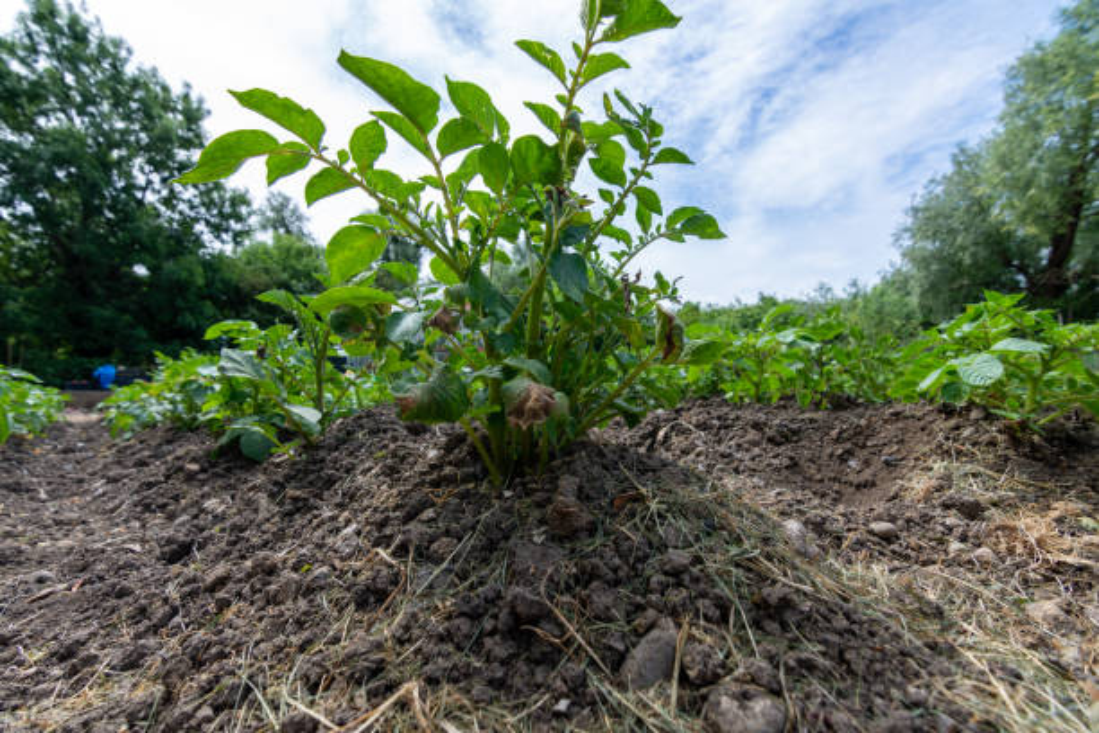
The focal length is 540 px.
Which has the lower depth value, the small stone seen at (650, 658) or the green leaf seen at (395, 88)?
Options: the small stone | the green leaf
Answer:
the small stone
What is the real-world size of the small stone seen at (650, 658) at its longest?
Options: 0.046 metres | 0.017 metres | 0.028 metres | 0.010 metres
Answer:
0.046 metres
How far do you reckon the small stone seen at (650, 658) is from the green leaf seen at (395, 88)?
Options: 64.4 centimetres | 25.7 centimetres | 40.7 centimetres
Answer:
40.7 centimetres
